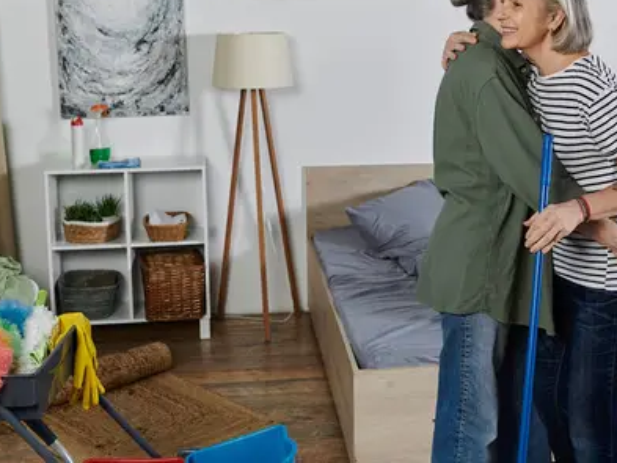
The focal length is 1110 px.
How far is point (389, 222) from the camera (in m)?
4.352
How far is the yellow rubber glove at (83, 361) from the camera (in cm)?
276.6
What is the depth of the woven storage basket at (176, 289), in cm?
446.1
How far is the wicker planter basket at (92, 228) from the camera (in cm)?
444.5
